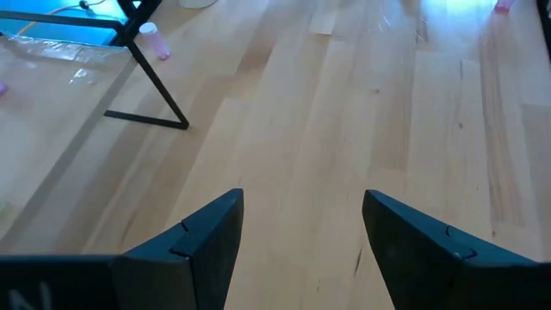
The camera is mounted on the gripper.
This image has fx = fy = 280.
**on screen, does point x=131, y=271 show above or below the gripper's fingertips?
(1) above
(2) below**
(2)

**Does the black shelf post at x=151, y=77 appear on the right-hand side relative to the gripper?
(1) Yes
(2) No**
(2)

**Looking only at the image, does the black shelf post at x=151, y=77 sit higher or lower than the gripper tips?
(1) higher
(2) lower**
(1)

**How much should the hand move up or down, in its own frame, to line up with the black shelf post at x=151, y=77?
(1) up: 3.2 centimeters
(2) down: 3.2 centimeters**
(1)

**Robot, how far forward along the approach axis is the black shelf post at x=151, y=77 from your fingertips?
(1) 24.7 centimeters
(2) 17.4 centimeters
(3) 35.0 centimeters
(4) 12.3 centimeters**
(1)

